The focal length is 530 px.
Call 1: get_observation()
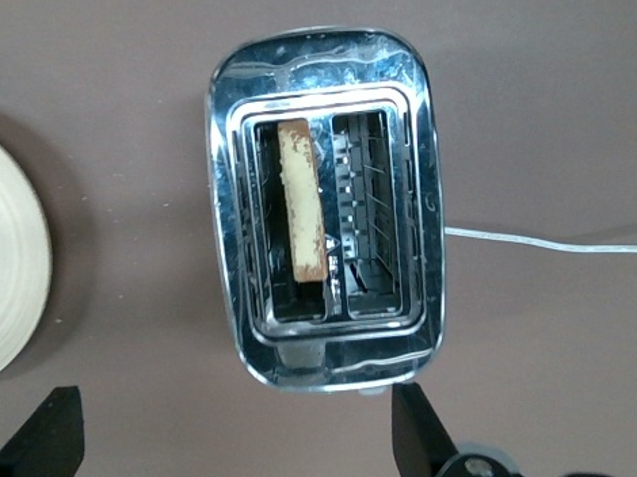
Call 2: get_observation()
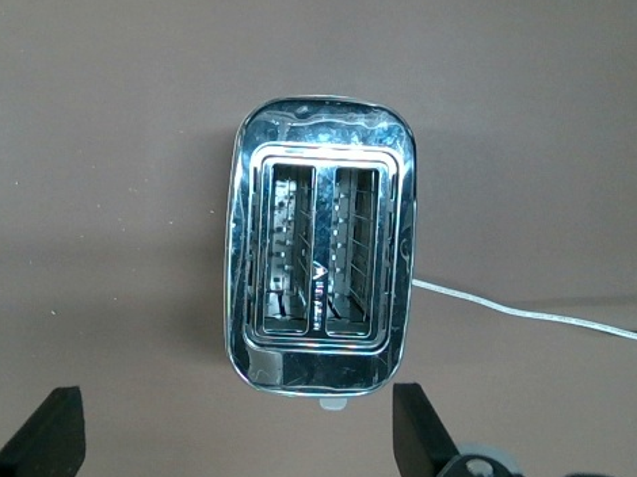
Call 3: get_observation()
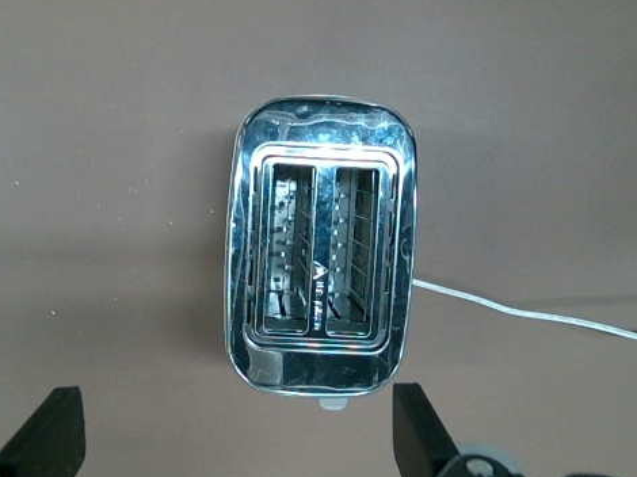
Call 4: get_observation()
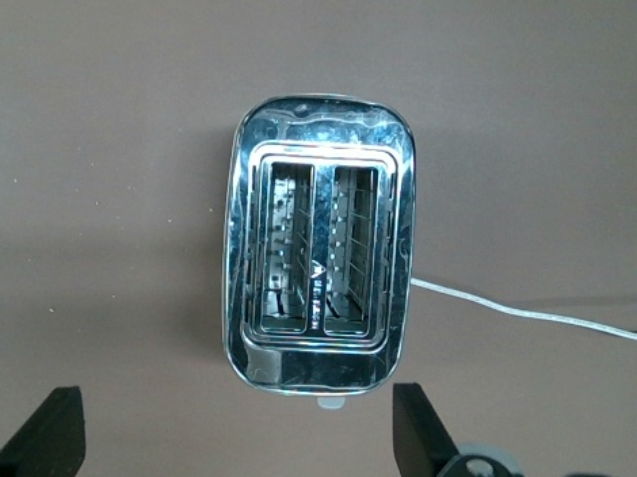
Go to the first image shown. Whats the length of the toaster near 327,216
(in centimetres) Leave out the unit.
24.9

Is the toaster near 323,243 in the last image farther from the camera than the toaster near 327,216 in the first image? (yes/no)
yes

